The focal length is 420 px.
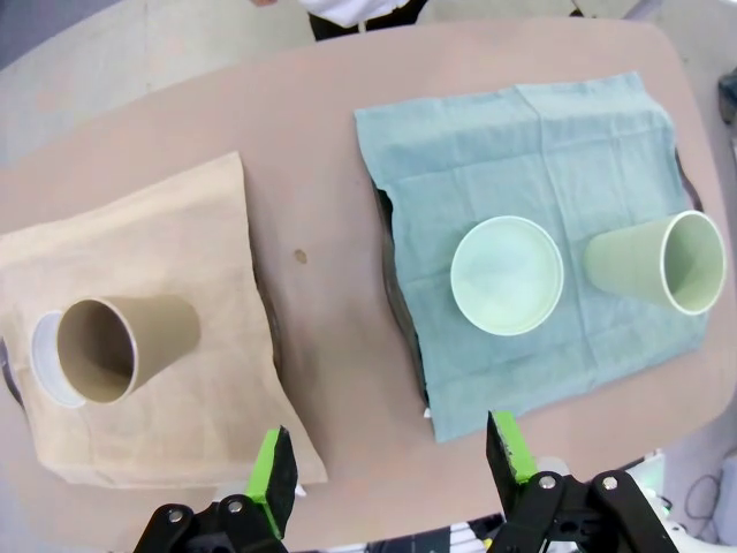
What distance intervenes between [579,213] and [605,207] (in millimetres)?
36

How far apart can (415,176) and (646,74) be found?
389 mm

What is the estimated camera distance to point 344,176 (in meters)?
0.43

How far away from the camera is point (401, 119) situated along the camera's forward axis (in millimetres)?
413

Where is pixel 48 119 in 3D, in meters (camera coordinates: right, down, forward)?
(-1.118, -0.592, 1.106)

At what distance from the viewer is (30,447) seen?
1.291 feet

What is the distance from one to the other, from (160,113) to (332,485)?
1.510 feet

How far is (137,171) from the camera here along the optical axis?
39.8cm

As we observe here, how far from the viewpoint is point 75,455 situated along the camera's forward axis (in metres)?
0.39

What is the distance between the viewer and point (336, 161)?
1.400 feet

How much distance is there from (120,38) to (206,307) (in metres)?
1.35

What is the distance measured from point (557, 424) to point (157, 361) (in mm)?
401

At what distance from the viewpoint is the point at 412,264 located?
1.337ft

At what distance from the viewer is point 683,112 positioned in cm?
43.3

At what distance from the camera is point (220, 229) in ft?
1.32

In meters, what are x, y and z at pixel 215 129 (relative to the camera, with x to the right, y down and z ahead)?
(-0.157, -0.168, 0.410)

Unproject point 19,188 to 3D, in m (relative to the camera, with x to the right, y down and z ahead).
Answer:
(-0.418, -0.118, 0.376)

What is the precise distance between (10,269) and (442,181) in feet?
1.65
